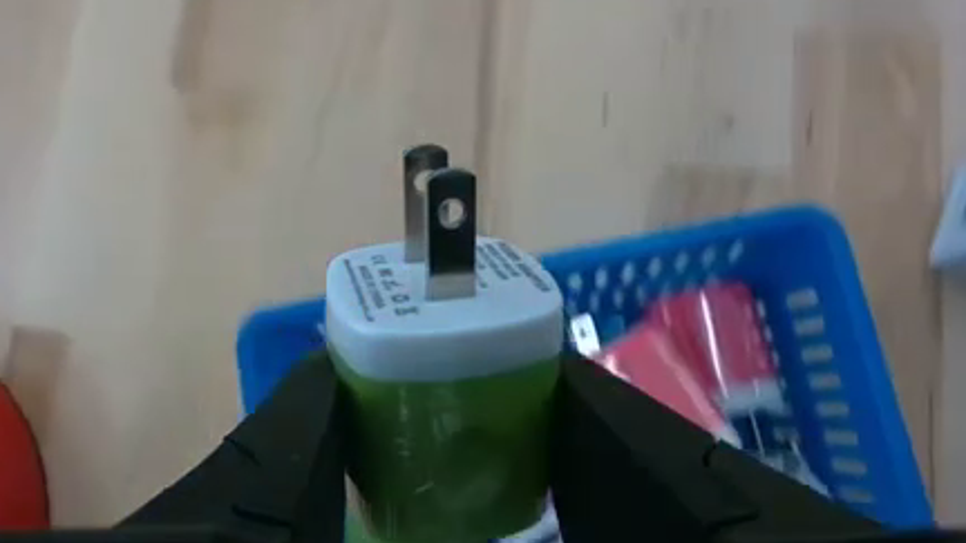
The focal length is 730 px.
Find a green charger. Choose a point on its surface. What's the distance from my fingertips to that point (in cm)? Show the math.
Where the fingertips would meet: at (453, 376), depth ≈ 11.0 cm
Green charger: at (441, 300), depth ≈ 8.8 cm
Ahead = object depth − fingertip depth = 8.8 − 11.0 = -2.2 cm
Right of the fingertips ≈ -0.3 cm
Down from the fingertips ≈ -1.3 cm
Distance = √(ahead² + right² + down²) = √((-2.2)² + (-0.3)² + (-1.3)²) = 2.6 cm
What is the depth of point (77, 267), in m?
0.264
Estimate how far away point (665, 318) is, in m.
0.189
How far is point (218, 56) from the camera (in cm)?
27.0
